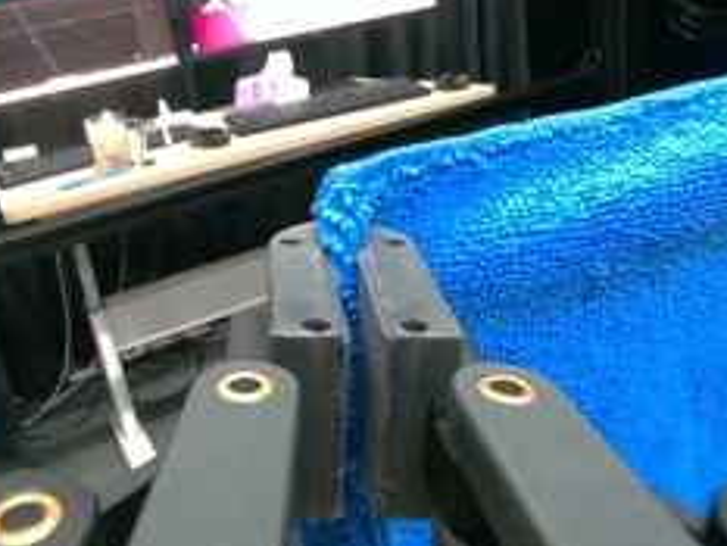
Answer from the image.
The surface at 594,176 vs the surface at 63,404, which is nearer the lens?
surface at 594,176
What's the camera's distance to the surface at 588,444? Give it in cm.
6.7
What distance separates the surface at 394,45 from the camera? Give it in cm.
221.7
which is nearer, the surface at 319,7 or the surface at 394,238
surface at 394,238
How far is the surface at 638,400 from me, looking through this camera? Give it in cm.
18.6
